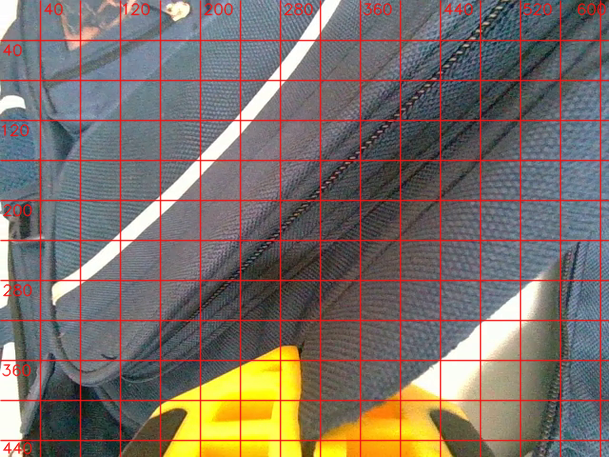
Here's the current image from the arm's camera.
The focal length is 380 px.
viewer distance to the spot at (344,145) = 102 millimetres
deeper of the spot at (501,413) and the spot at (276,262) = The spot at (501,413)
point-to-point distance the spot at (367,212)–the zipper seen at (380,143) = 21 millimetres
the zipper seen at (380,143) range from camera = 103 millimetres
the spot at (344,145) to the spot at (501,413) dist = 136 millimetres
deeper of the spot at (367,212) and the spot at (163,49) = The spot at (163,49)
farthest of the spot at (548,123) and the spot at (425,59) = The spot at (425,59)
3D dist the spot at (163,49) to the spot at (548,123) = 225 millimetres
